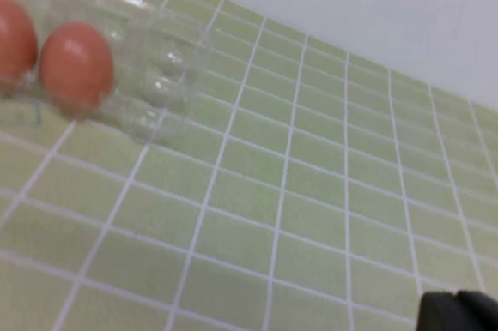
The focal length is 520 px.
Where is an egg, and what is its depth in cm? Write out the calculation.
Location: (76, 63)
Opposite edges: (47, 90), (109, 48)
Size in pixels = √((109 - 47)² + (90 - 48)²) = 75 px
Actual size ≈ 4.7 cm
Depth = focal length · actual size / size in pixels = 520 · 4.7 / 75 = 32.6 cm
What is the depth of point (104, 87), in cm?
33.3
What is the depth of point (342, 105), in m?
0.482
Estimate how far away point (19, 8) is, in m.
0.319
